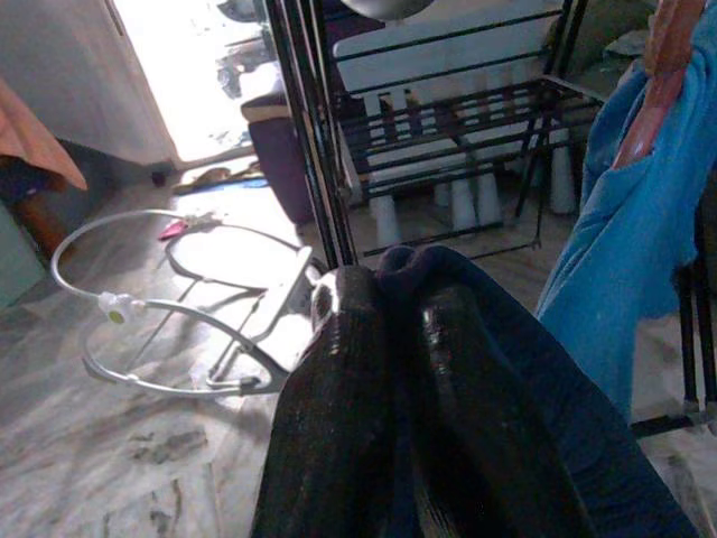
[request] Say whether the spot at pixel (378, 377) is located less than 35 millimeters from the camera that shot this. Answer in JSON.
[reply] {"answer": false}
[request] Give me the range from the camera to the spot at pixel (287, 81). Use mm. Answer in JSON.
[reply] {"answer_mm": 650}
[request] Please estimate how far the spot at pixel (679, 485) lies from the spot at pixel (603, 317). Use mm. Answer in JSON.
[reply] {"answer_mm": 797}
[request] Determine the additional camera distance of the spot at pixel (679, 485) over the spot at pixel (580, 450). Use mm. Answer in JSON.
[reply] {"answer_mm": 649}
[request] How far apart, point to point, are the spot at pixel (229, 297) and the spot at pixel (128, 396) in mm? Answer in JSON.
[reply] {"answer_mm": 378}
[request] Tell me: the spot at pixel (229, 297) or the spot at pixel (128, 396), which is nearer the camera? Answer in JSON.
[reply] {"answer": "spot at pixel (128, 396)"}
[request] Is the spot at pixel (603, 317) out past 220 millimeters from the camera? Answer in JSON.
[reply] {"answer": false}
